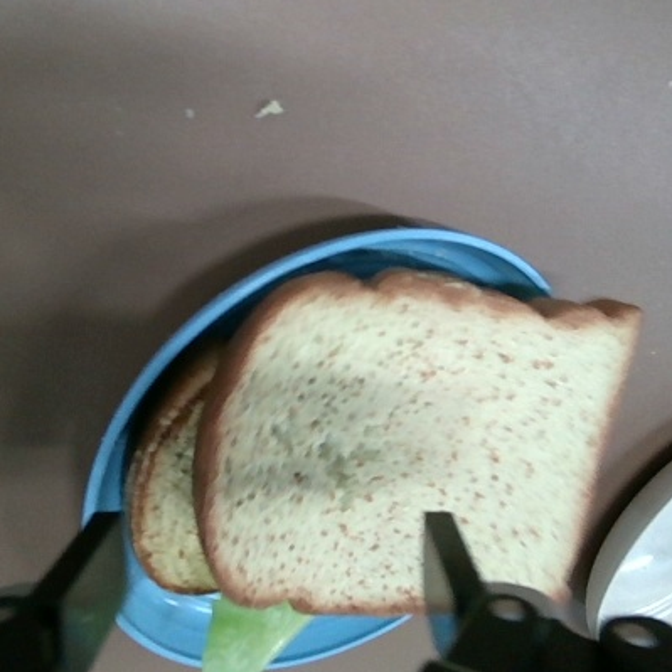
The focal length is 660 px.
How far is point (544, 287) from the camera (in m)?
0.250
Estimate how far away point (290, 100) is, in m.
0.201
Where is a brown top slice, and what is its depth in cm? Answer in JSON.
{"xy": [420, 443], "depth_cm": 21.6}
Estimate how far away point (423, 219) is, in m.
0.241
